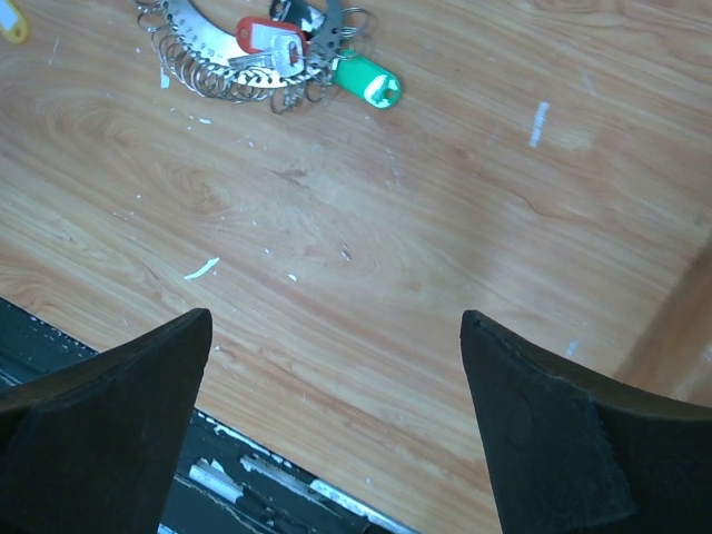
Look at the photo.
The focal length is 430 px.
Turned upside down by a half turn, would the image show the yellow tag at (18, 30) in its right half?

yes

Which way should the camera turn, left or right, for the yellow tag at (18, 30) to leave the frame before whatever is at the centre of the current view does?

right

